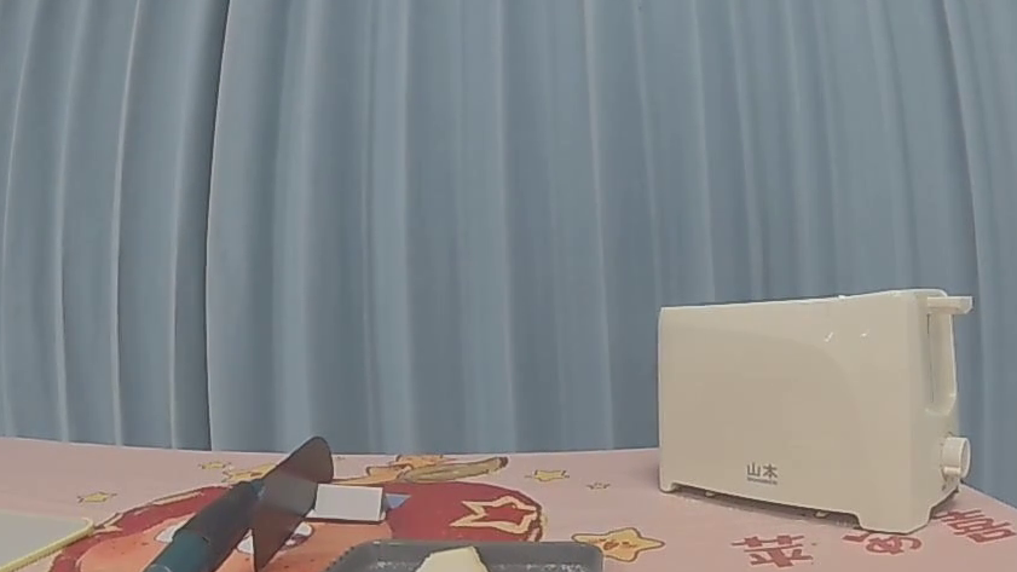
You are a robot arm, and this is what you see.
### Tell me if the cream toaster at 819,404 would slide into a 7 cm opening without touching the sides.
Nope

